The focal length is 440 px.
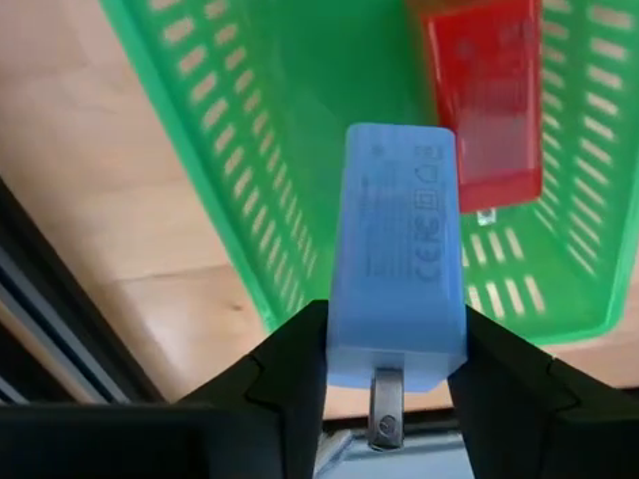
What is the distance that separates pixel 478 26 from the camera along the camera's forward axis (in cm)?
10.0

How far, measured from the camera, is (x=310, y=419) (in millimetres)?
79

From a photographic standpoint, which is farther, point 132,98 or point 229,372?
point 132,98

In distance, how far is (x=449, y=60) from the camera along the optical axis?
0.343 ft

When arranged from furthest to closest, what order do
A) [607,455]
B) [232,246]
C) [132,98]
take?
[132,98], [232,246], [607,455]

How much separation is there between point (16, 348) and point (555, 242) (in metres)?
0.25

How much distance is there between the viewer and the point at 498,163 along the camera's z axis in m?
0.12

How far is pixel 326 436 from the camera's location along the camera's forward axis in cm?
29.1

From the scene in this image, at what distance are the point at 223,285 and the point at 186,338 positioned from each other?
48mm

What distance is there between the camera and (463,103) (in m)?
0.11

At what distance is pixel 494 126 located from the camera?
0.11 metres

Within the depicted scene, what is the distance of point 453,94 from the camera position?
0.11m

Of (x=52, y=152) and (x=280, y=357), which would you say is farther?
(x=52, y=152)

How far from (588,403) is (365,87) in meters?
0.12

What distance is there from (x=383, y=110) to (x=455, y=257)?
82mm

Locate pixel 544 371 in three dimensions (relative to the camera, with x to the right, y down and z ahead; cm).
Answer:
(3.6, 2.1, 6.7)

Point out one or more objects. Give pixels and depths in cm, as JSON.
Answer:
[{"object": "light blue plug-shaped block", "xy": [394, 253], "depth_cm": 8.6}, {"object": "metal prong", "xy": [383, 403], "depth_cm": 8.6}, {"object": "red block", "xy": [482, 103], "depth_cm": 10.9}]

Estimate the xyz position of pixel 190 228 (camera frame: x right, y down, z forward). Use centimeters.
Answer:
(-5.6, -0.5, 19.3)
